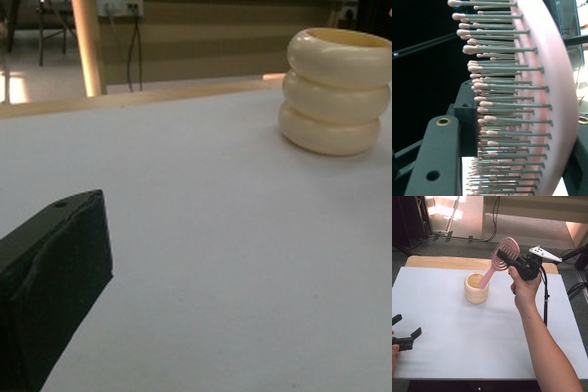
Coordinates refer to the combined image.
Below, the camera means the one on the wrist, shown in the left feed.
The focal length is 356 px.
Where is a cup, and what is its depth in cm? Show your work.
Position in the image: (340, 90)
Endpoints: (283, 84), (389, 100)
Size in the image = √((389 - 283)² + (100 - 84)²) = 107 px
Physical size ≈ 9.8 cm
Depth = focal length · physical size / size in the image = 356 · 9.8 / 107 = 32.6 cm
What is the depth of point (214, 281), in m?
0.202
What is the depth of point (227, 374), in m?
0.158
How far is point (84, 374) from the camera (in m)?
0.153
